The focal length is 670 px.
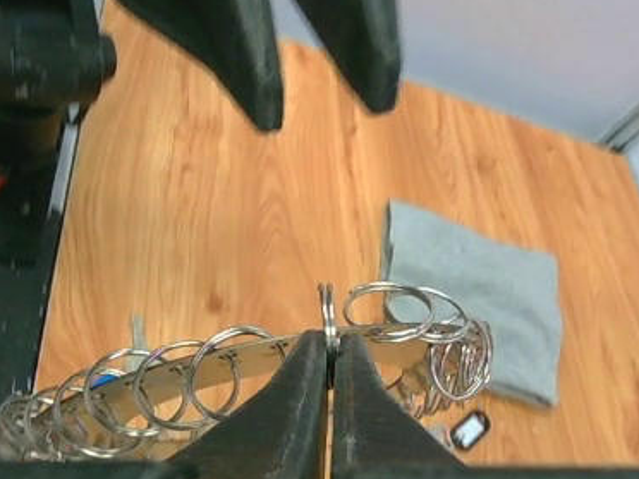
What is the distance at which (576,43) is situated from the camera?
0.83 m

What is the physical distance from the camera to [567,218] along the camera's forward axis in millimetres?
783

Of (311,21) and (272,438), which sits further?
(311,21)

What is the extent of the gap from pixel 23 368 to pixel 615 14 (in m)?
0.75

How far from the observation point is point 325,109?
2.309 feet

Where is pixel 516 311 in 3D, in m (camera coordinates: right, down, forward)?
(0.180, 0.066, 0.600)

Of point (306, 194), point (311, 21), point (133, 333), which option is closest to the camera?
point (311, 21)

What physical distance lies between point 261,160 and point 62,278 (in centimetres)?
21.7

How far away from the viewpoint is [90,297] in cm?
47.6

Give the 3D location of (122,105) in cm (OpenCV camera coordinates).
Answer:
(-16.8, -11.5, 58.8)

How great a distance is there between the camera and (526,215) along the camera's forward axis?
2.464ft

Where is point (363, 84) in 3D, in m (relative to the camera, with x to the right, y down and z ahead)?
(0.009, -0.031, 0.134)

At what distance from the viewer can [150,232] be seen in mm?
527

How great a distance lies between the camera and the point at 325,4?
152mm

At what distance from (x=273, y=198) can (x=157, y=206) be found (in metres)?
0.11

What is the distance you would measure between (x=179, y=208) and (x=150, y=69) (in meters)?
0.16

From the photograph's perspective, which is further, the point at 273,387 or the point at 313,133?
the point at 313,133

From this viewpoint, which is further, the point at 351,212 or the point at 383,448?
the point at 351,212

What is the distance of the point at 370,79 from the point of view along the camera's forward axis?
0.13m

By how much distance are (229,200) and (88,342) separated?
17.7cm

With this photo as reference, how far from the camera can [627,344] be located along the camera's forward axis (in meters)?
0.70

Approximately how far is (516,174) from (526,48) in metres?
0.17

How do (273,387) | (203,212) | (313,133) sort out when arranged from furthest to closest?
(313,133) > (203,212) > (273,387)
